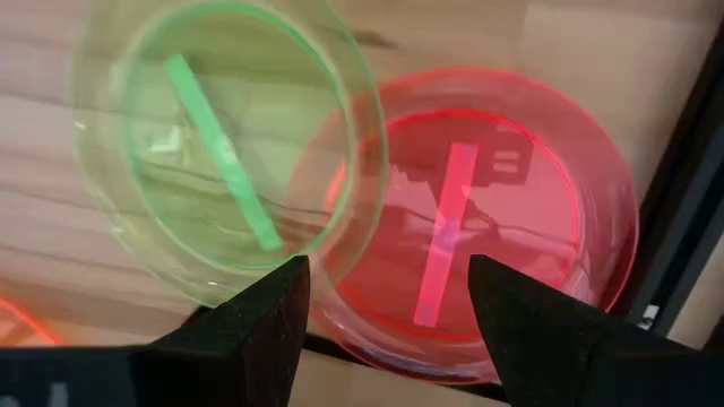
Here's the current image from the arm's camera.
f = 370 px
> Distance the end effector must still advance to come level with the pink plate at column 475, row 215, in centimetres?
6.8 centimetres
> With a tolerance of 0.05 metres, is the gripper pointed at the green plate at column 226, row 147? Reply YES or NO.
NO
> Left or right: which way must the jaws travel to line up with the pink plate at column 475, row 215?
Right
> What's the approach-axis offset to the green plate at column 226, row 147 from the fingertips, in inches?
3.5 inches
